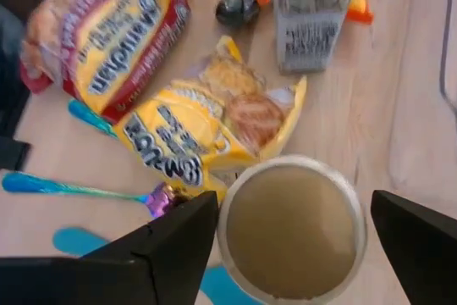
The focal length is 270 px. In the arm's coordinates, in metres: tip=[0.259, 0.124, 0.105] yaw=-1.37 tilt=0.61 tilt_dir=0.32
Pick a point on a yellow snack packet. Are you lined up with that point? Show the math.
Yellow snack packet: at (194, 135)
Where the gripper would land if lowered vertically: (293, 200)
Error right in the image ~ -0.063 m
Error up in the image ~ 0.046 m
Image right, in the arm's axes = (cos(yaw), sin(yaw)) = (cos(-1.37), sin(-1.37)) = (0.199, -0.980)
Image up, in the arm's axes = (-sin(yaw), cos(yaw)) = (0.980, 0.199)
Move = error right * image right + error up * image up = -0.063 * (0.199, -0.980) + 0.046 * (0.980, 0.199) = (0.033, 0.071) m
New position = tip + move = (0.259, 0.124) + (0.033, 0.071) = (0.292, 0.195) m
Length of the move = sqrt(0.033**2 + 0.071**2) = 0.078 m
Lined up (within 0.02 m)? 0.078 >= 0.02, so no
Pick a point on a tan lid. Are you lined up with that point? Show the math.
Tan lid: at (290, 233)
Where the gripper would land if lowered vertically: (293, 200)
Error right in the image ~ -0.001 m
Error up in the image ~ -0.013 m
Image right, in the arm's axes = (cos(yaw), sin(yaw)) = (cos(-1.37), sin(-1.37)) = (0.199, -0.980)
Image up, in the arm's axes = (-sin(yaw), cos(yaw)) = (0.980, 0.199)
Move = error right * image right + error up * image up = -0.001 * (0.199, -0.980) + (-0.013) * (0.980, 0.199) = (-0.013, -0.002) m
New position = tip + move = (0.259, 0.124) + (-0.013, -0.002) = (0.246, 0.122) m
Length of the move = sqrt((-0.013)**2 + (-0.002)**2) = 0.013 m
Lined up (within 0.02 m)? 0.013 < 0.02, so yes
